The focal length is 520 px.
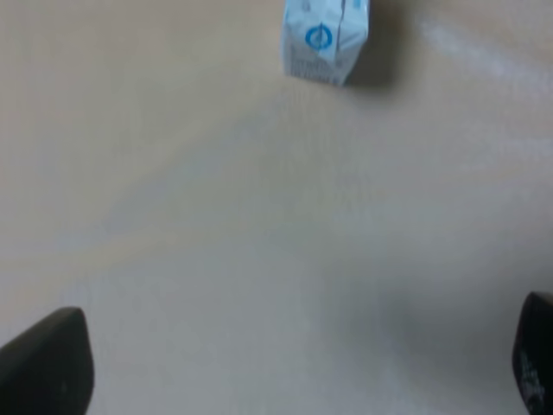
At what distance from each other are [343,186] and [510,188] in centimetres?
11.3

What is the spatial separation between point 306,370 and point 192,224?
0.422 ft

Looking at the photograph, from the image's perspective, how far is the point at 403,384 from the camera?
366 mm

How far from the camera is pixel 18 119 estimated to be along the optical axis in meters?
0.361

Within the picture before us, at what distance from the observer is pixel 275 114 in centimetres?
35.9

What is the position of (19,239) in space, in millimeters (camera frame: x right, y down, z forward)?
(-176, 24, 364)

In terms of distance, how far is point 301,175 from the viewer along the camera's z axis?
361 mm

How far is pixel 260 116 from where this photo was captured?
0.359m

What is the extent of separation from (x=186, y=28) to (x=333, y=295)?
0.208m

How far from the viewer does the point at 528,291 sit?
363mm

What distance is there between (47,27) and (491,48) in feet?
0.983

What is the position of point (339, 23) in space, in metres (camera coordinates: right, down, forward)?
(0.031, -0.088, 0.258)

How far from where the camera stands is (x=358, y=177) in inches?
14.20

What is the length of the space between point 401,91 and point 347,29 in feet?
0.365

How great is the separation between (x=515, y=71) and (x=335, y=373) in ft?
0.785

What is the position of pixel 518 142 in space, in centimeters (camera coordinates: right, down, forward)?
(16.4, -4.3, 35.9)

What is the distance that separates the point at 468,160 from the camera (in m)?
0.360

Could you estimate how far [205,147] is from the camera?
361 mm
